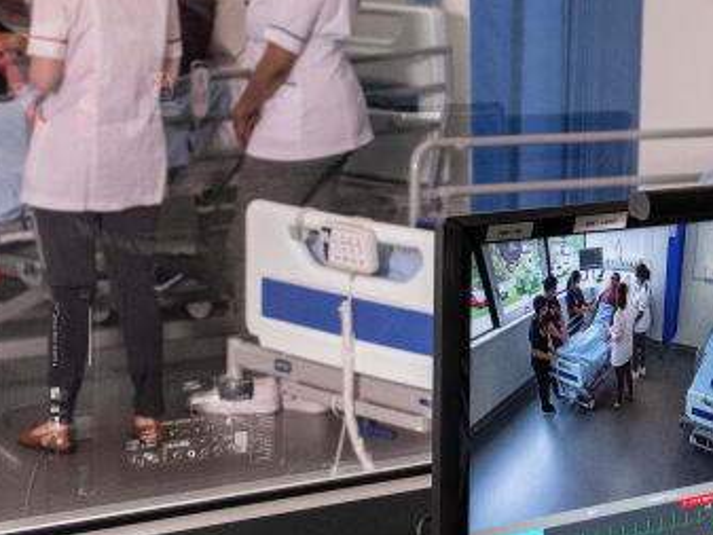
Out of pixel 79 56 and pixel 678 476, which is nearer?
pixel 678 476

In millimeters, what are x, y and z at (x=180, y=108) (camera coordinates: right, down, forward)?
(-261, -239, 3253)

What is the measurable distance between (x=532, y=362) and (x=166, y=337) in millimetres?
1787

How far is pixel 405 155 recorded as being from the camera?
3.31 meters

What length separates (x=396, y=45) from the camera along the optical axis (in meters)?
3.37

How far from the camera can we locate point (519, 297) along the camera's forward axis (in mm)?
1413

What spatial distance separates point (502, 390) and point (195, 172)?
1853mm

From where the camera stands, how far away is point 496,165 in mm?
3415

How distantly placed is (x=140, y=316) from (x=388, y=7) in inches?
24.6

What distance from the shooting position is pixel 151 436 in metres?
2.82

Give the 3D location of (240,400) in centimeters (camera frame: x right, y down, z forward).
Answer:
(-15, 17, 279)

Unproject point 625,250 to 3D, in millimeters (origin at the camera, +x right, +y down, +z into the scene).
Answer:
(187, -12, 1470)

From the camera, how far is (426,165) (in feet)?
10.9

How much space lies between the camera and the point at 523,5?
137 inches

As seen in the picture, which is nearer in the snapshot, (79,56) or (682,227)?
(682,227)

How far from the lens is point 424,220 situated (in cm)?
306

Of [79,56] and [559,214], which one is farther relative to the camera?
[79,56]

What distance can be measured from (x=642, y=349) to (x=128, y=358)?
176 centimetres

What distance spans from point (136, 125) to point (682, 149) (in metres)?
1.04

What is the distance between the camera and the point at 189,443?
2665mm

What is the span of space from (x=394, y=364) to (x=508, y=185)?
3.12 ft
